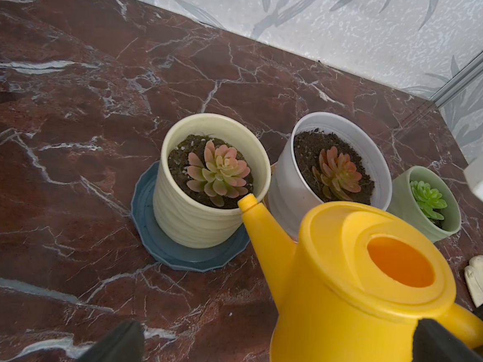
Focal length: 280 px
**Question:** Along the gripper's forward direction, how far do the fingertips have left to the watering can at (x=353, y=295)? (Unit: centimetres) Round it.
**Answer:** about 4 centimetres

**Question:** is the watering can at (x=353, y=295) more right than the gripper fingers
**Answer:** yep

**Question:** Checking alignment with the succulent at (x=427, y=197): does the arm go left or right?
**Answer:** right

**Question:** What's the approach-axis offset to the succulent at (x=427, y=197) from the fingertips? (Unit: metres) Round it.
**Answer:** about 0.28 metres

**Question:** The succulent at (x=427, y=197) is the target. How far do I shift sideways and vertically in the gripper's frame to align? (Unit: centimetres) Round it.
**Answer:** right by 22 centimetres, down by 12 centimetres

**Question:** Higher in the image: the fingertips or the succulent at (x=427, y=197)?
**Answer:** the succulent at (x=427, y=197)

